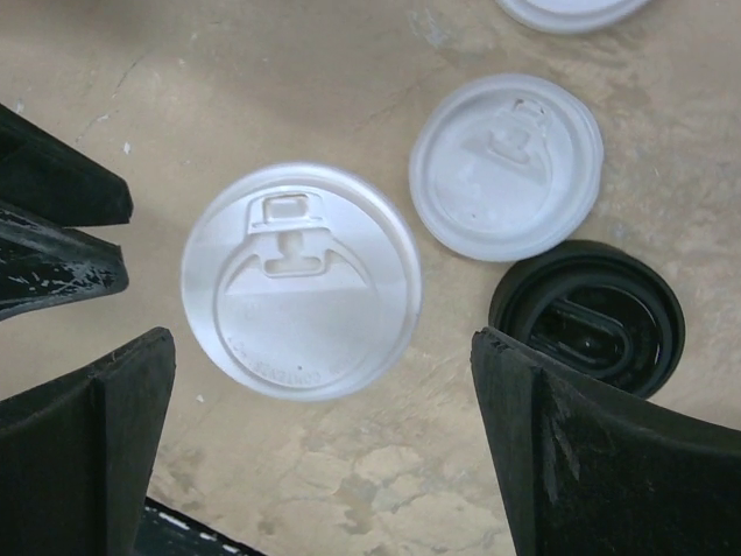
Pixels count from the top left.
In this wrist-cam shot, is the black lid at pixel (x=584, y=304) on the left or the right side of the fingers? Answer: right
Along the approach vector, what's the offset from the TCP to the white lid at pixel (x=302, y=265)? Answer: about 0.033m
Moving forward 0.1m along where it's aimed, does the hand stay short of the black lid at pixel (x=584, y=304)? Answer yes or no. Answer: no
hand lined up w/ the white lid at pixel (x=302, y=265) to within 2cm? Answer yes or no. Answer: yes
